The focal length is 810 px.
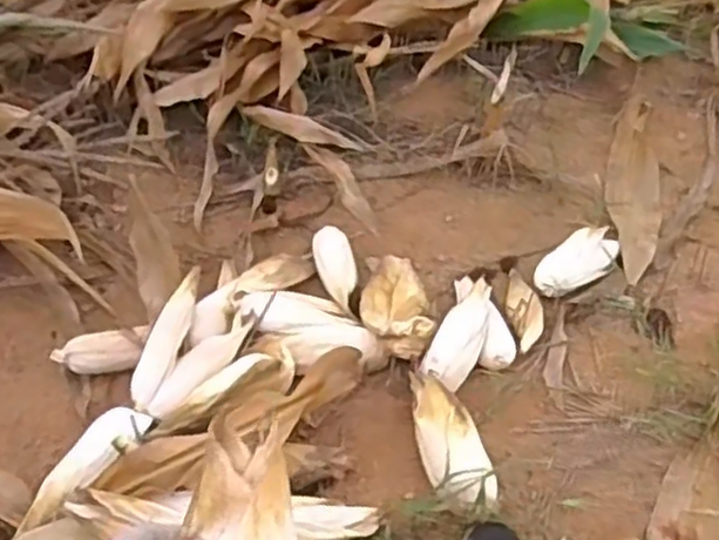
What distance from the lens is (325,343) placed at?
1.169m

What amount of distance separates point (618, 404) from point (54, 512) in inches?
29.76

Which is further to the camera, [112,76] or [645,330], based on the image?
[112,76]

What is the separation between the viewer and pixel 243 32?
1495mm

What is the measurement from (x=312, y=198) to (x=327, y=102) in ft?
0.833

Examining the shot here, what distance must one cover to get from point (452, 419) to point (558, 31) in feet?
3.053

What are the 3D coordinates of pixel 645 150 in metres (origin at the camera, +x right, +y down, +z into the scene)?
(0.568, -0.236, 1.581)

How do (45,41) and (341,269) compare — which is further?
(45,41)

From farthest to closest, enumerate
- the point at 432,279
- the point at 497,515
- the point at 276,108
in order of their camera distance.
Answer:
the point at 276,108 → the point at 432,279 → the point at 497,515

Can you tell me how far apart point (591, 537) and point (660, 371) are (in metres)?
0.282

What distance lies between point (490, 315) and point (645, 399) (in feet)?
0.825

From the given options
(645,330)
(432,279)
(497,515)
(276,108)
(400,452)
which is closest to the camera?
(497,515)

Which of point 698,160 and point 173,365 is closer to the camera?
point 173,365

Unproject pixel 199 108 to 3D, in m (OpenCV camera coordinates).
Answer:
(-0.293, -0.297, 1.497)

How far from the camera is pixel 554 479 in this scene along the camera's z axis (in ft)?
3.485

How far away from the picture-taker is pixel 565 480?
1.064 meters

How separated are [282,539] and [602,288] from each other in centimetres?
92.6

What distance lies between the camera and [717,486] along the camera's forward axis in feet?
3.436

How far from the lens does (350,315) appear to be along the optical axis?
4.143 ft

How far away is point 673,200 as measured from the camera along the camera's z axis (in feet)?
4.862

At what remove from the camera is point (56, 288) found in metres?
1.239

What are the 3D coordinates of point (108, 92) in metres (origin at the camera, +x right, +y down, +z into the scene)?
(-0.445, -0.316, 1.452)

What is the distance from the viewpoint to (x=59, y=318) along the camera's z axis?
1.242 meters
